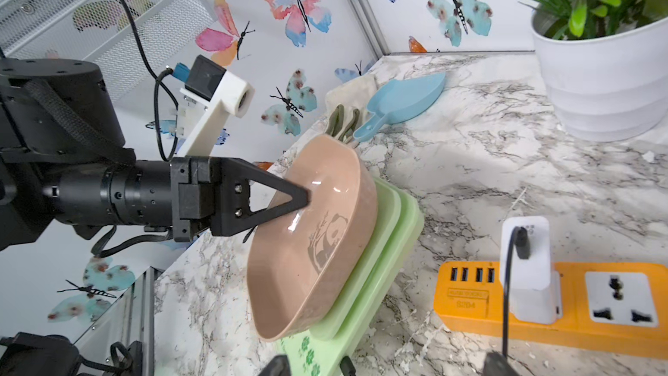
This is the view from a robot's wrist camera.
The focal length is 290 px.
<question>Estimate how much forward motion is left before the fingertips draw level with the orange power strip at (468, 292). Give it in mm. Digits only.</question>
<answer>123</answer>
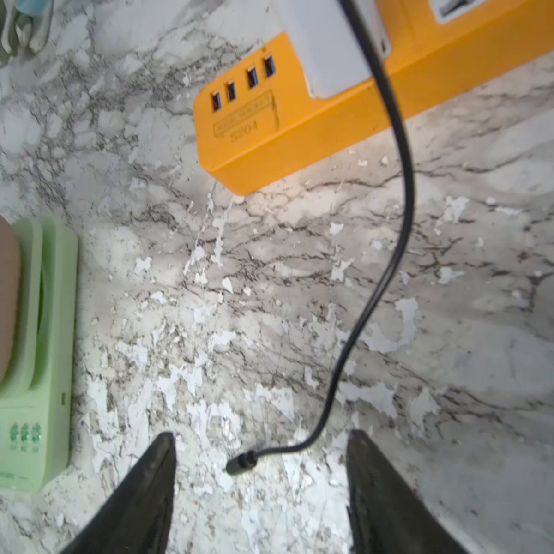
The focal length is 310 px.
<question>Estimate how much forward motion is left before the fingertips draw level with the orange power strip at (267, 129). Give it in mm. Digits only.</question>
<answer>89</answer>
